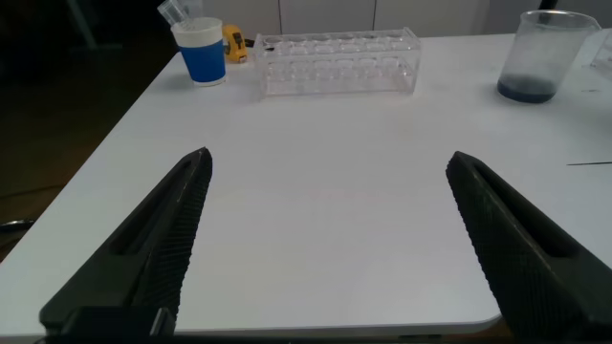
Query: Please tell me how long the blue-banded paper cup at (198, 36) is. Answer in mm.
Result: 106 mm, roughly.
